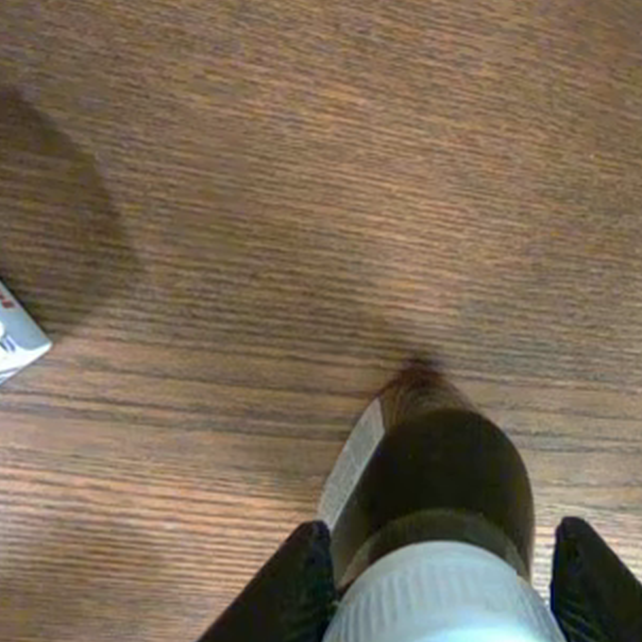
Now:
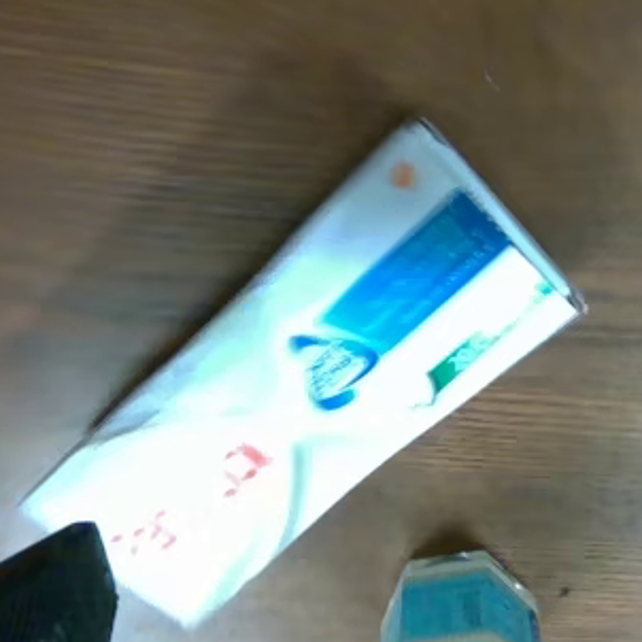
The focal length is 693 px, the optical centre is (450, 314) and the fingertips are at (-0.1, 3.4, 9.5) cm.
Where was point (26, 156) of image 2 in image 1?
out of view
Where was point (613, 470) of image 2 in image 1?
[110, 563]
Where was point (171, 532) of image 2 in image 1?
out of view
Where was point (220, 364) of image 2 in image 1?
out of view
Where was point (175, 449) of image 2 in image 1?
out of view
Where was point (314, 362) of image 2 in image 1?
out of view
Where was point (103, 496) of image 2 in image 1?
out of view
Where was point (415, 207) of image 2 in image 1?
out of view
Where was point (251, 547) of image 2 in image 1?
out of view
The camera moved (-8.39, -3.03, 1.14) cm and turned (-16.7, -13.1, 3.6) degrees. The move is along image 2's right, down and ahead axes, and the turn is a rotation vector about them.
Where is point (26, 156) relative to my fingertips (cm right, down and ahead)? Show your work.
Match in image 1: out of view, so can't triangulate
Estimated depth ~ 15.8 cm
Right of the camera = (x - centre x) * depth / focal length = (26 - 450) * 15.8 / 693 = -9.7 cm
Down from the camera = (y - centre y) * depth / focal length = (156 - 314) * 15.8 / 693 = -3.6 cm
Offset = (right, down, depth) - fingertips = (-9.7, -3.6, 15.8) - (-0.1, 3.4, 9.5) = (-9.6, -7.0, 6.3) cm
Would the fingertips close on that exact spot? no
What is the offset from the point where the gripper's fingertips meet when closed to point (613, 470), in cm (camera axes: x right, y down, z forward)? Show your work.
Match in image 1: (110, 563)
Lens distortion: small
With the camera's turn undone = (110, 563) rotated by (16.7, 13.1, -3.6) degrees = (312, 354)
Disparity in x = 312 - 613 = -301 px
Pixels from centre = 312 - 450 = -138 px
Depth = (focal length * move right - pixels from centre * move ahead) / disparity = (693 * (-8.39) - (-138) * 1.14) / (-301) = (-5814.27 - (-157.32)) / (-301) = -5656.95 / (-301) = 18.8 cm
Right of the camera = (x - centre x) * depth / focal length = (613 - 450) * 18.8 / 693 = 4.4 cm
Down from the camera = (y - centre y) * depth / focal length = (470 - 314) * 18.8 / 693 = 4.2 cm
Offset = (right, down, depth) - fingertips = (4.4, 4.2, 18.8) - (-0.1, 3.4, 9.5) = (4.5, 0.8, 9.3) cm
Would the fingertips close on that exact spot? no
